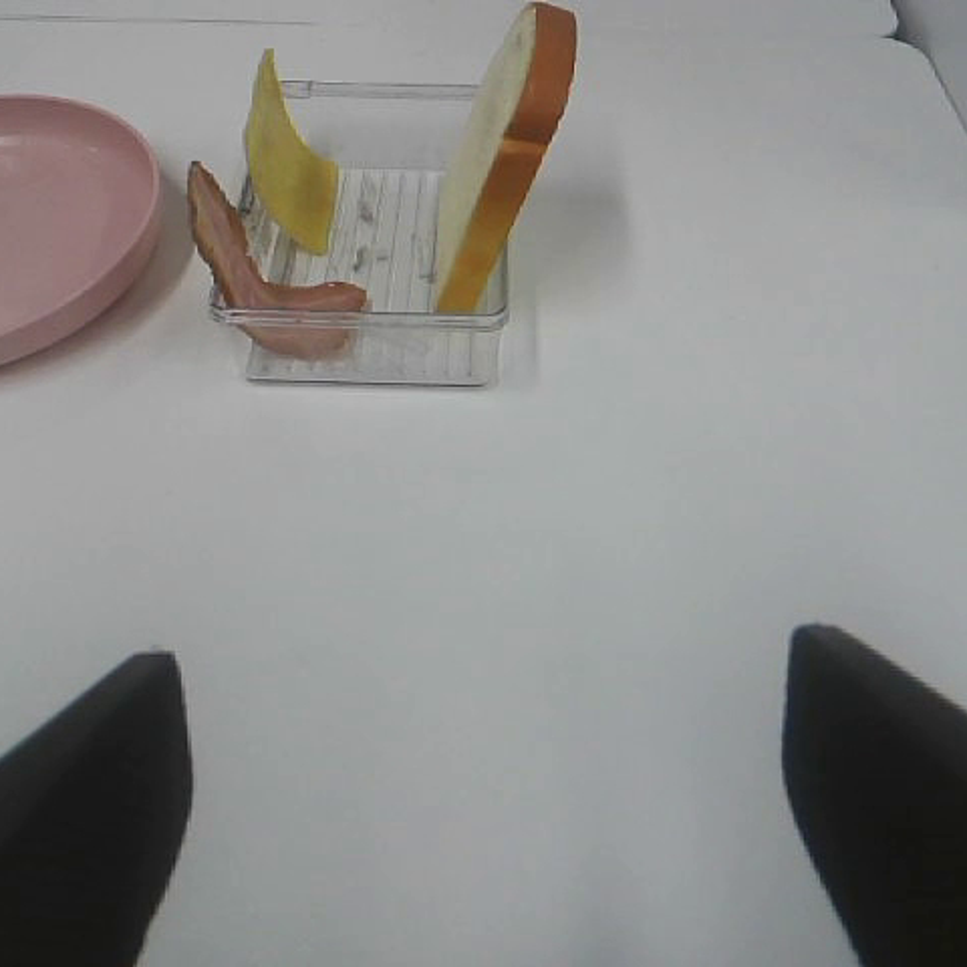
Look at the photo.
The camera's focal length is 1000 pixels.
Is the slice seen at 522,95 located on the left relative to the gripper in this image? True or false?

False

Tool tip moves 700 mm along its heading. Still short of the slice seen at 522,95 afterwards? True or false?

False

